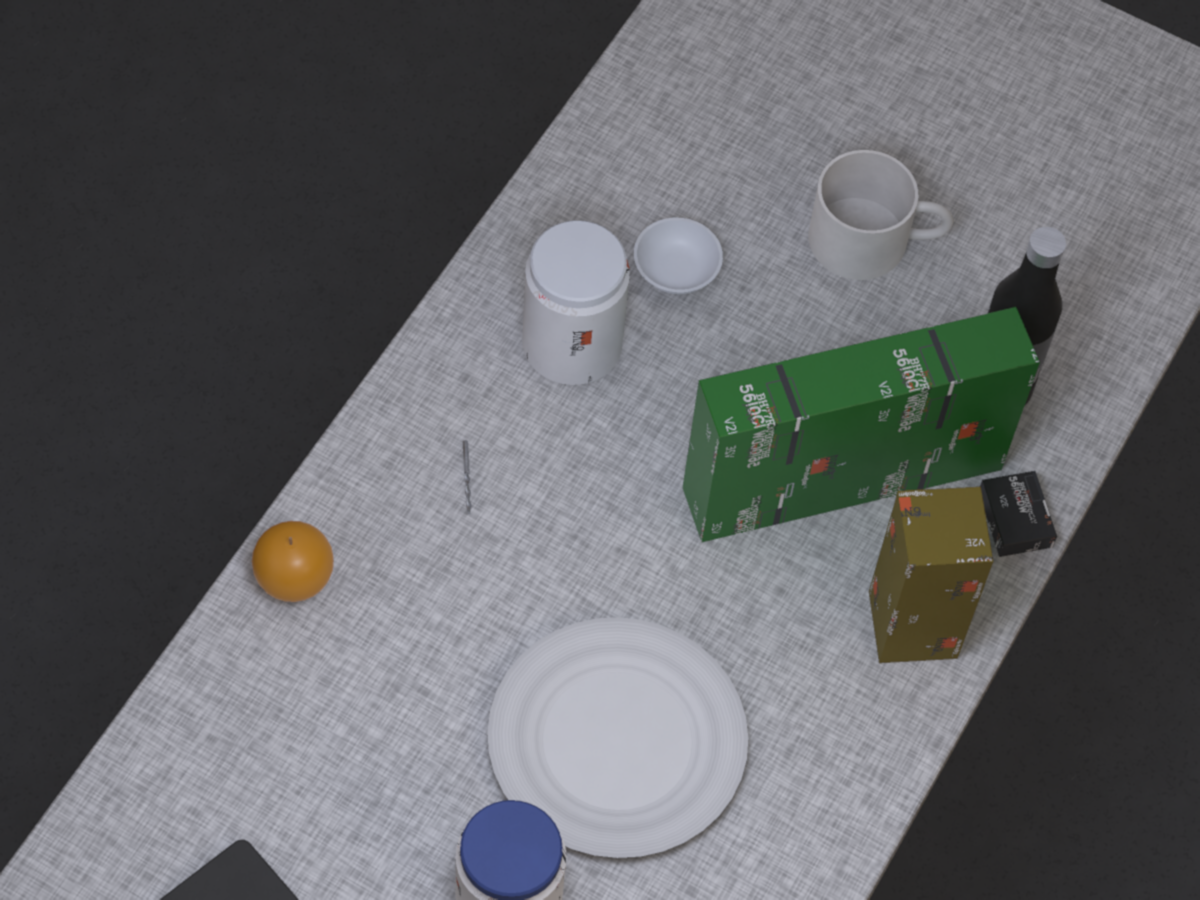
distance camera to the plate near (619, 735)	2.36 meters
estimated depth of the jar near (510, 855)	2.19 meters
more remote of pixel (488, 185) and pixel (690, 264)	pixel (488, 185)
the box near (930, 574) depth (from camera)	2.26 meters
straight-line distance the box near (930, 574) to pixel (384, 806)	0.48 meters
range to pixel (582, 753)	2.35 meters
camera depth of pixel (520, 658)	2.37 meters
